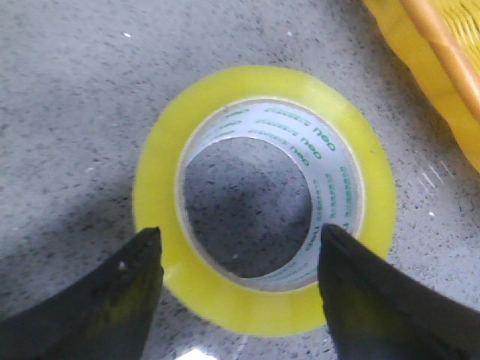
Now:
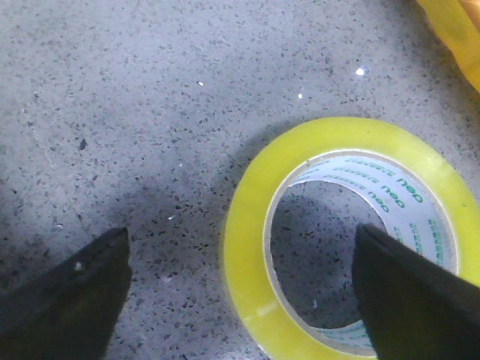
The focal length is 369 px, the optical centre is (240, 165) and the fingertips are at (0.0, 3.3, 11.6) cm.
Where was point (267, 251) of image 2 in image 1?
[179, 194]
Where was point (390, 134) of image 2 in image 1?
[306, 84]
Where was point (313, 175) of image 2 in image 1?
[237, 128]
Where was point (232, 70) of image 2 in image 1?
[161, 23]
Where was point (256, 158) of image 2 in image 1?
[172, 102]
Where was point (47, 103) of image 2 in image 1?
out of view
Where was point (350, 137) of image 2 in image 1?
[268, 85]
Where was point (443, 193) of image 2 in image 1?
[353, 139]
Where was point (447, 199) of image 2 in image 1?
[356, 146]
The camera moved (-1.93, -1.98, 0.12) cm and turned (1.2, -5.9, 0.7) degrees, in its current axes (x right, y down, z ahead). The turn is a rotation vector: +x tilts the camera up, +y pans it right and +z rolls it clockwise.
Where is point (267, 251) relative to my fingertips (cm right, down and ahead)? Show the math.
Match in image 1: (179, 194)
Lens distortion: small
Corrected for the turn = (179, 194) rotated by (-1.2, 5.9, -0.7) degrees = (218, 202)
Disparity in x = 218 - 267 = -49 px
Pixels from centre = 218 - 240 = -22 px
Depth = (focal length * move right - pixels from centre * move ahead) / disparity = (369 * (-1.93) - (-22) * 0.12) / (-49) = (-712.17 - (-2.64)) / (-49) = -709.53 / (-49) = 14.5 cm
Right of the camera = (x - centre x) * depth / focal length = (267 - 240) * 14.5 / 369 = 1.1 cm
Down from the camera = (y - centre y) * depth / focal length = (251 - 165) * 14.5 / 369 = 3.4 cm
Offset = (right, down, depth) - fingertips = (1.1, 3.4, 14.5) - (0.0, 3.3, 11.6) = (1.1, 0.1, 2.9) cm
Between the fingers? no
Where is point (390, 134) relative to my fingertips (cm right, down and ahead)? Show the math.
Match in image 1: (306, 84)
Lens distortion: small
Corrected for the turn = (306, 84) rotated by (-1.2, 5.9, -0.7) degrees = (345, 89)
Disparity in x = 345 - 390 = -45 px
Pixels from centre = 345 - 240 = 105 px
Depth = (focal length * move right - pixels from centre * move ahead) / disparity = (369 * (-1.93) - 105 * 0.12) / (-45) = (-712.17 - 12.6) / (-45) = -724.77 / (-45) = 16.1 cm
Right of the camera = (x - centre x) * depth / focal length = (390 - 240) * 16.1 / 369 = 6.5 cm
Down from the camera = (y - centre y) * depth / focal length = (134 - 165) * 16.1 / 369 = -1.4 cm
Offset = (right, down, depth) - fingertips = (6.5, -1.4, 16.1) - (0.0, 3.3, 11.6) = (6.5, -4.7, 4.5) cm
Between the fingers? no
